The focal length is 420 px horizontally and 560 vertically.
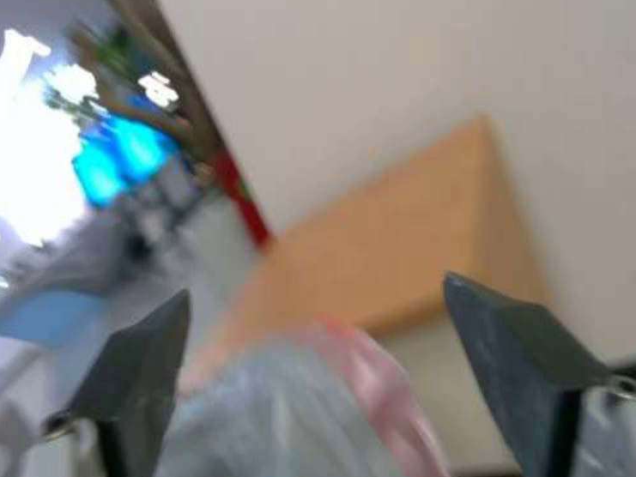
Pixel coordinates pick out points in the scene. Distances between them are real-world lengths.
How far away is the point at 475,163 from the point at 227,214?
79.3 centimetres

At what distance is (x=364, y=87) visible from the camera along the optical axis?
0.672 meters

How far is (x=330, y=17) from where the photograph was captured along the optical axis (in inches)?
25.52

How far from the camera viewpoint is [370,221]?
0.555 metres

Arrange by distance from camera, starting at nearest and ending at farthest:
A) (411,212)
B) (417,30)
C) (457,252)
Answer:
(457,252)
(411,212)
(417,30)

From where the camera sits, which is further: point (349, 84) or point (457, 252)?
point (349, 84)

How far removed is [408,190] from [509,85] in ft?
0.645

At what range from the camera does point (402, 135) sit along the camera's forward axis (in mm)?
682

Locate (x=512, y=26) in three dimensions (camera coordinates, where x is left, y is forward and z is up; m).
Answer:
(-0.258, 0.582, 0.212)

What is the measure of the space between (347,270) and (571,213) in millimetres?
387

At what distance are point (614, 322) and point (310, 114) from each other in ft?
1.813

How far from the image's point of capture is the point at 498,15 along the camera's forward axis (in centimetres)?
58.3

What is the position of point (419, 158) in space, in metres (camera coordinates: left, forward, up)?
(-0.147, 0.627, 0.088)

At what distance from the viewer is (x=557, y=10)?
562mm

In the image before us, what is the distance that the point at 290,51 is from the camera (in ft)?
2.252

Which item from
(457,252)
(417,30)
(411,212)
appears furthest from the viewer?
(417,30)

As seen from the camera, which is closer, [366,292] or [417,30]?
[366,292]

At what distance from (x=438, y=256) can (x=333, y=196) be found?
390 millimetres

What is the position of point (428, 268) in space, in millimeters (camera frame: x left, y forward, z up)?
(-97, 377, -20)

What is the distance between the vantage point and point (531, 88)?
0.604 metres

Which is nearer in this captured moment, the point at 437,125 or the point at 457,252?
the point at 457,252

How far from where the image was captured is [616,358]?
2.347 ft

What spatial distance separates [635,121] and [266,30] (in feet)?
1.742
